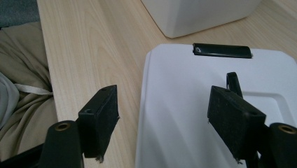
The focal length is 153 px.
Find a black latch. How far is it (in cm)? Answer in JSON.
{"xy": [222, 50], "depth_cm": 17.8}
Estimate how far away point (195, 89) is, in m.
0.156
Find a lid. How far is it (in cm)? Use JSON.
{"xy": [182, 105], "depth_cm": 14.8}
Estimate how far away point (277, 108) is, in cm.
15.5
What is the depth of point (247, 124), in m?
0.066
